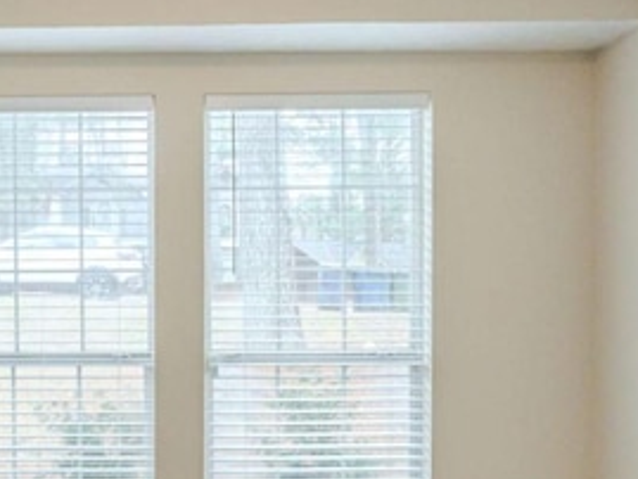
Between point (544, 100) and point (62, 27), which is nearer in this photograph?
point (62, 27)

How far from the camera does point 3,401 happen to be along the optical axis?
3.40 m

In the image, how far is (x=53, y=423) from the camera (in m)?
3.43

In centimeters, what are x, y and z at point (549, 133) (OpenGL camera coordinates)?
(90, 42, -378)

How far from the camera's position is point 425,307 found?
3.69m

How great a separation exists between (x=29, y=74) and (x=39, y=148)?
0.97 ft

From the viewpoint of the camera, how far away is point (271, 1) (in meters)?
3.27

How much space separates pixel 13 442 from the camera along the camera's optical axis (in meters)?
3.39

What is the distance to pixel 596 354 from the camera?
376 centimetres

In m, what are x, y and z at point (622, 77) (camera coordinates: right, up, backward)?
(1.13, 0.61, -3.63)

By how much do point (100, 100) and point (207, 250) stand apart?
745 mm

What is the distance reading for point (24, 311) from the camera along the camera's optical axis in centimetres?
344

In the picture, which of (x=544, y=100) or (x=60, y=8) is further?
(x=544, y=100)

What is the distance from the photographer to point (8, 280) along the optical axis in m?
3.43

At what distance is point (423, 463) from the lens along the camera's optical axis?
12.0ft

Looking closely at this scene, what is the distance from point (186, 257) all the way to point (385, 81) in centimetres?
108

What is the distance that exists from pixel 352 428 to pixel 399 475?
0.28m

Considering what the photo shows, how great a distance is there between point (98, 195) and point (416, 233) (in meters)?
1.31

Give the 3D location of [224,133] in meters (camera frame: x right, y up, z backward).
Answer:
(-0.39, 0.43, -3.59)

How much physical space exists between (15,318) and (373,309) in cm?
148
